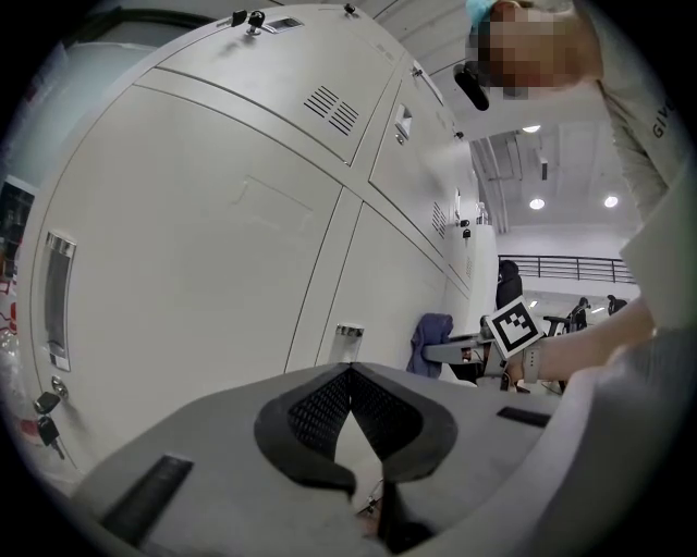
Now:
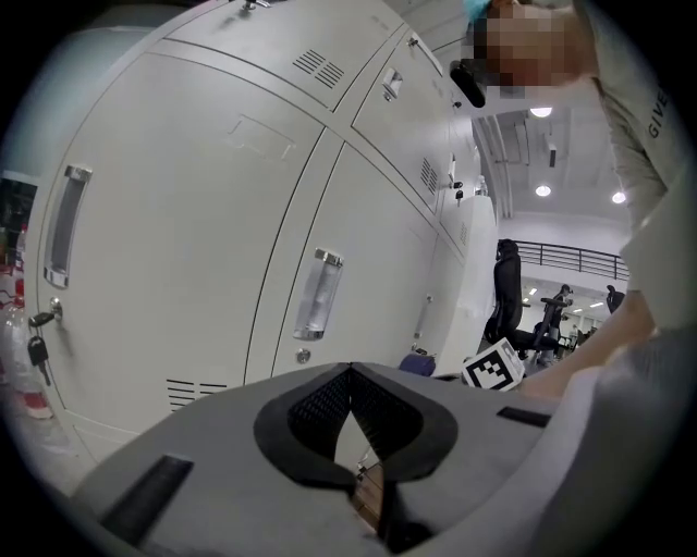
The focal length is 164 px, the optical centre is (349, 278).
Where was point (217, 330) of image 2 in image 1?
hidden
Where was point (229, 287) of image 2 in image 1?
[252, 376]
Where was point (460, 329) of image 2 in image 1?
hidden
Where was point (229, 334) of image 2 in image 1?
hidden
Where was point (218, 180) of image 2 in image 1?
[229, 264]
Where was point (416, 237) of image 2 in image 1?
[428, 287]
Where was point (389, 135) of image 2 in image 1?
[403, 184]
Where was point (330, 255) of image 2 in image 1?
[351, 328]
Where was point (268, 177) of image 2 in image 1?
[286, 256]
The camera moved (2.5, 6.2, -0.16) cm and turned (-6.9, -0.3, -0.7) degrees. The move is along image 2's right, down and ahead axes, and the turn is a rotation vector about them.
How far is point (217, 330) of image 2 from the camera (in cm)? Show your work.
Same point in image 1: hidden, so can't triangulate
Estimated depth ≈ 12.9 cm
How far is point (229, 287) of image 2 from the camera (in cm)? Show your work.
Same point in image 1: (252, 376)
Lens distortion: too large to triangulate
Estimated depth ≈ 13.2 cm
